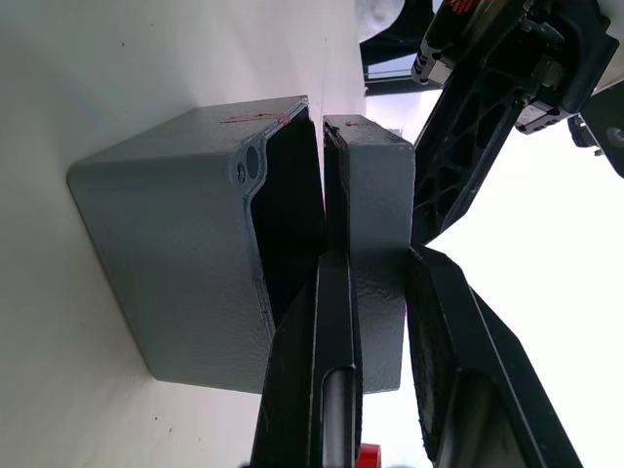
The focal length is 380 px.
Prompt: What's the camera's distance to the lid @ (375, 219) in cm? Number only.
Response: 8.7

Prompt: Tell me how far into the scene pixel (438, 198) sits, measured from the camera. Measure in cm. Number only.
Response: 12.7

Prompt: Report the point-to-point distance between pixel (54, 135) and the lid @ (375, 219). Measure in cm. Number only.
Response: 7.4

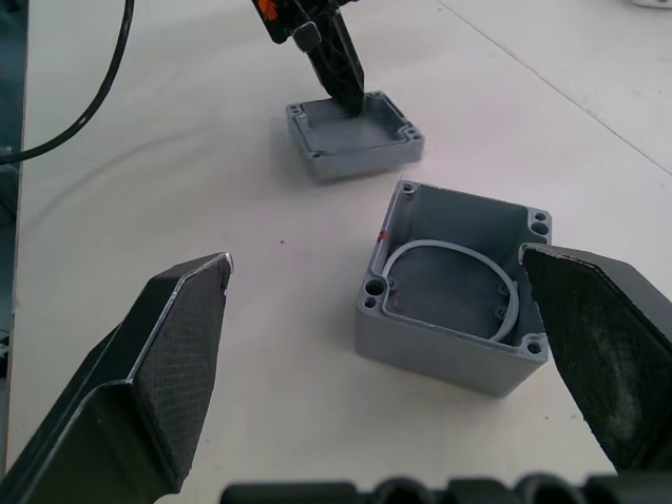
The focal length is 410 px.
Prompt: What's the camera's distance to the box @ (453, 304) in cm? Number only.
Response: 19.7

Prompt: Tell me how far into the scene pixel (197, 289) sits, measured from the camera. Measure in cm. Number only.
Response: 8.0

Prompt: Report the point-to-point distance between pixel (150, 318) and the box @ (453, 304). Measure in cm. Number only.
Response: 15.7

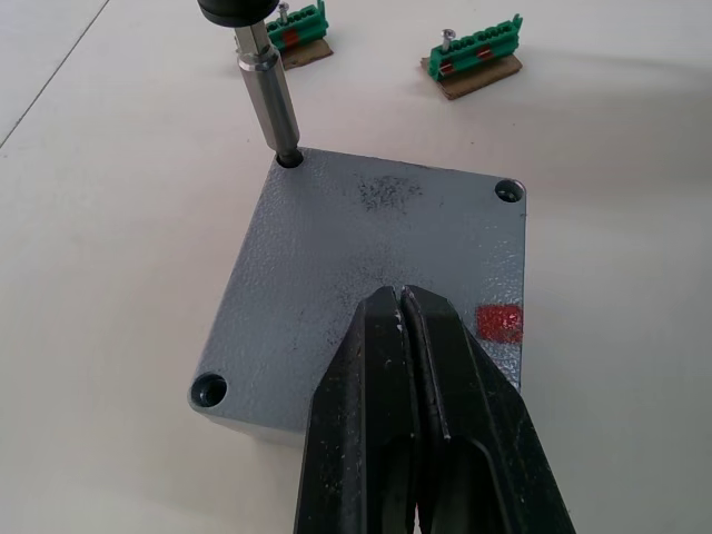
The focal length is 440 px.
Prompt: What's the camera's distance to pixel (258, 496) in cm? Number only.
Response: 13.4

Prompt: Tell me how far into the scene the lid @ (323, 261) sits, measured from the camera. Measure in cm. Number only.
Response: 10.9

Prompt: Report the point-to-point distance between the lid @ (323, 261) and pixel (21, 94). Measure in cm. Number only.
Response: 20.6

